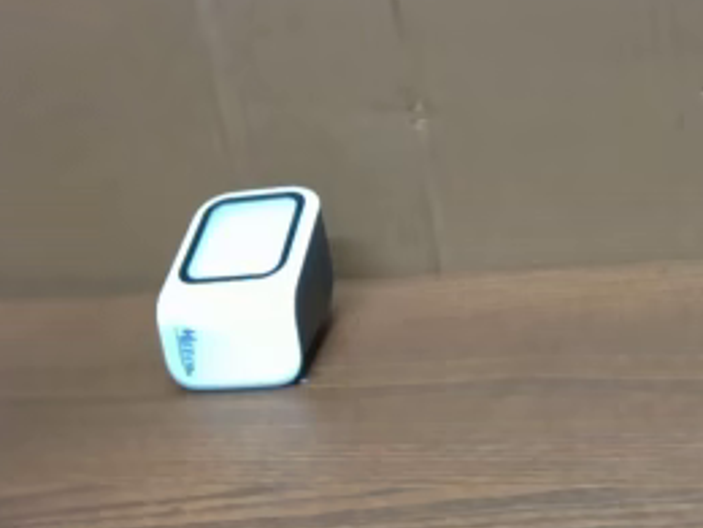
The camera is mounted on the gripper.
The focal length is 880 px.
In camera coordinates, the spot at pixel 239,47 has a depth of 0.64 m.
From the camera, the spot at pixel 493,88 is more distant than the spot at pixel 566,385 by 0.11 m.
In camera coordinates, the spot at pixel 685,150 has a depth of 0.56 m.
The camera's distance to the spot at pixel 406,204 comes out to 0.64 m.
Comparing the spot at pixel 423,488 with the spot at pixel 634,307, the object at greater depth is the spot at pixel 634,307.
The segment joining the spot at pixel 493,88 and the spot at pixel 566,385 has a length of 0.22 m.
